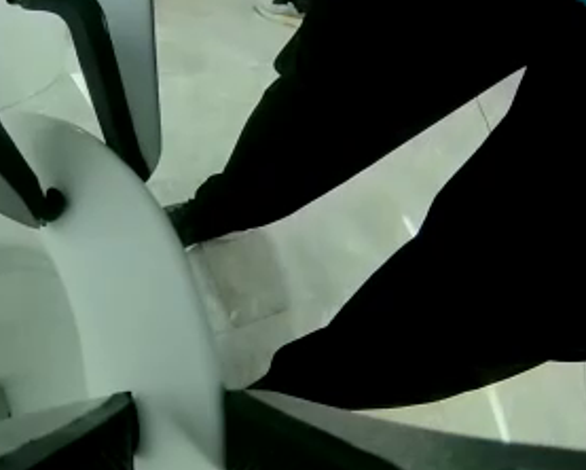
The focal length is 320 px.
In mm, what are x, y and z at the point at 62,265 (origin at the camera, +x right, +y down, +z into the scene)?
(-89, 12, 103)

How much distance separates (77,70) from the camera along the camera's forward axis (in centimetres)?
78.2

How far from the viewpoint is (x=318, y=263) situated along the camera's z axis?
2.554 feet

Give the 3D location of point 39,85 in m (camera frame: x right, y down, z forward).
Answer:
(-0.731, -0.480, 0.706)

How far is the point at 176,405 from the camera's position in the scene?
9.6 centimetres

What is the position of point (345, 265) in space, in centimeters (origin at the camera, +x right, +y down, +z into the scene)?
(12.8, 7.3, 80.4)

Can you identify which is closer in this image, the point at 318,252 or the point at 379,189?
the point at 318,252

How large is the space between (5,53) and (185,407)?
0.999m

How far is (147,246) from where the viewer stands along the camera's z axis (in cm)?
10.7

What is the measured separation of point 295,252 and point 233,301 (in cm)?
18.9

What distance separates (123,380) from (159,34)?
1.213m

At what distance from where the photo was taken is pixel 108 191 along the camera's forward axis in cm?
11.1

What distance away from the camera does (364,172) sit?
94.1cm

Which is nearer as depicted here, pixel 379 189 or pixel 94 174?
pixel 94 174

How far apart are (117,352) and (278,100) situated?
0.358 metres

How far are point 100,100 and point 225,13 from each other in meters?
1.314

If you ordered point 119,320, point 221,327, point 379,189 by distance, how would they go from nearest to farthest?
point 119,320 → point 221,327 → point 379,189

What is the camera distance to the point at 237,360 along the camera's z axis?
2.067 feet

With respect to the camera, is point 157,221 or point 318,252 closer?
point 157,221

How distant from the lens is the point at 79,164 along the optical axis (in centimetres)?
10.9

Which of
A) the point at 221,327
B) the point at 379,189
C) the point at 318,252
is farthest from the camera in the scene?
the point at 379,189

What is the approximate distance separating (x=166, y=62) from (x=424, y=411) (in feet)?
3.975

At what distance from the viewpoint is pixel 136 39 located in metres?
0.096
